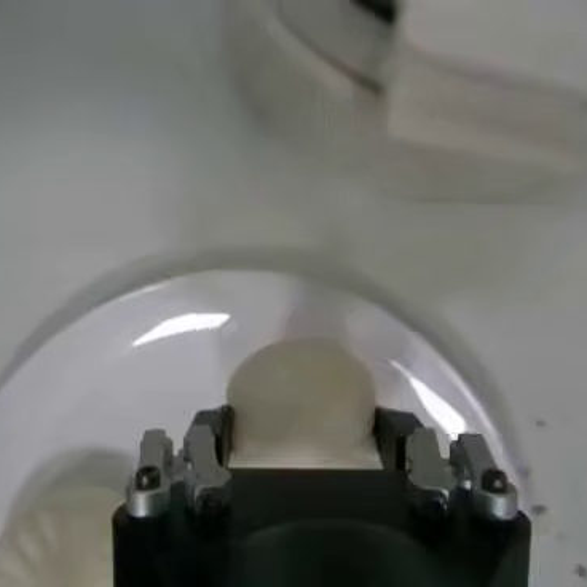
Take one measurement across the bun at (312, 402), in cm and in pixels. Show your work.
Actual span ≈ 6.3 cm
Edges: (228, 402), (375, 402)
Apparent span = 375 - 228 = 147 px
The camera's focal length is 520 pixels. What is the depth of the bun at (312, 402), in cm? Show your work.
Depth = focal length × actual span / apparent span = 520 × 6.3 / 147 = 22.3 cm
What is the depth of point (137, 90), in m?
0.348
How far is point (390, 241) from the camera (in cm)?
33.7
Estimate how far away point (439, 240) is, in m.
0.339
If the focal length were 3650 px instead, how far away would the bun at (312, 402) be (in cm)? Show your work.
Depth = focal length × actual span / apparent span = 3650 × 6.3 / 147 = 156.4 cm
